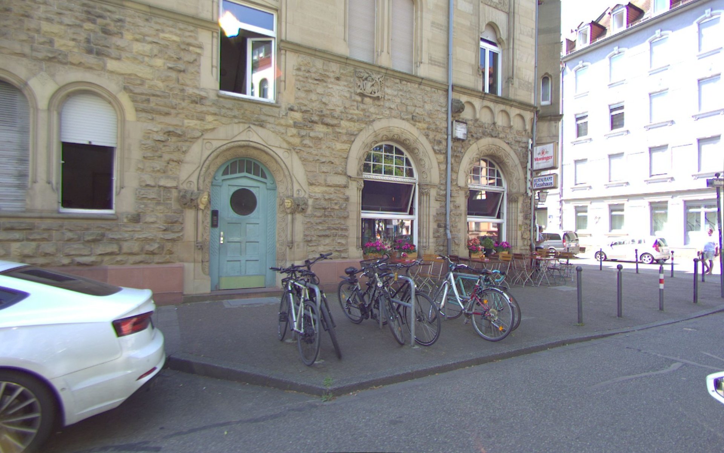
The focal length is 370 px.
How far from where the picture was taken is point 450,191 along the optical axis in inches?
407

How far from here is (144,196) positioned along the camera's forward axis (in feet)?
22.4

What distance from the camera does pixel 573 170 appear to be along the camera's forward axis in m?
30.1

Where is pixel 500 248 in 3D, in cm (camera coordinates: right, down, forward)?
(419, 57, 1143)

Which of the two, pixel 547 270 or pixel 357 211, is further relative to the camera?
pixel 547 270

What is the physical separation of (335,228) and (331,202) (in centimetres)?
60

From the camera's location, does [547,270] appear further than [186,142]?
Yes

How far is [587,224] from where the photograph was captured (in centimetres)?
2901

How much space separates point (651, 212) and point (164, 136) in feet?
99.2

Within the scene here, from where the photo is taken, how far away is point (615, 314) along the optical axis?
23.2 feet

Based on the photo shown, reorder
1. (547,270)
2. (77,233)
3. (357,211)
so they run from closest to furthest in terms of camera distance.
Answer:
1. (77,233)
2. (357,211)
3. (547,270)

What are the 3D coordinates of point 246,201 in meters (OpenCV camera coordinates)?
(-2.97, -0.66, 9.30)

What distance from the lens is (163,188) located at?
6948 mm

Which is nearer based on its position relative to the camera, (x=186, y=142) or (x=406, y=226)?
(x=186, y=142)

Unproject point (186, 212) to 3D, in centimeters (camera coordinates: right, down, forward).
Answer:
(-343, -30, 716)

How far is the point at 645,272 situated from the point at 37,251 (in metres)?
17.9

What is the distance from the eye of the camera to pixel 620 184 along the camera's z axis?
2690cm

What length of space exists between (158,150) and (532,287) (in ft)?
29.6

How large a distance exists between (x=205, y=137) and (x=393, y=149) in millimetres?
4470

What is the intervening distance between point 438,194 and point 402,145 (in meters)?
1.61

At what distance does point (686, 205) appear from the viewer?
24.0 metres

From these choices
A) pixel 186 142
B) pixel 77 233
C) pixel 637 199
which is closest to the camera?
pixel 77 233

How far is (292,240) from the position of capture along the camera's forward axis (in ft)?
26.8
